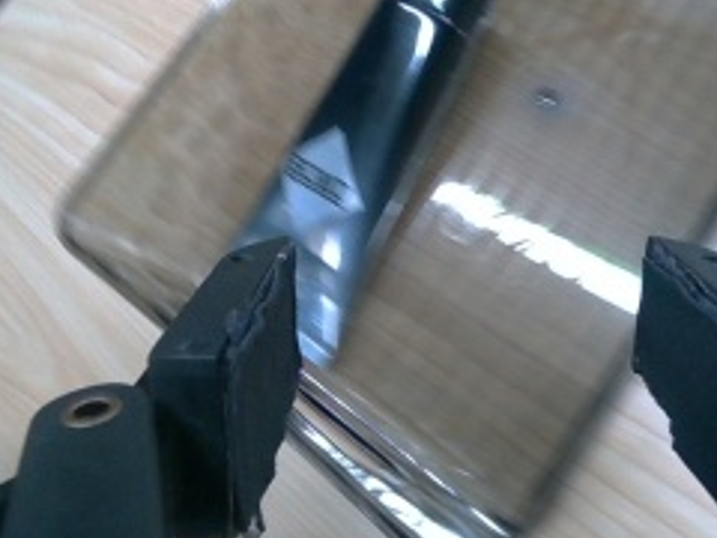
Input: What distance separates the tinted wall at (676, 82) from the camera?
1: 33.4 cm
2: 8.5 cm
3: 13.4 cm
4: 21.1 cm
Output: 4
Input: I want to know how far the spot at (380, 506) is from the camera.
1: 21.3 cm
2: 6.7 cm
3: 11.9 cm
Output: 1
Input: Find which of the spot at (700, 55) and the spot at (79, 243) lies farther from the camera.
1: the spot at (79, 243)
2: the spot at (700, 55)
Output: 1
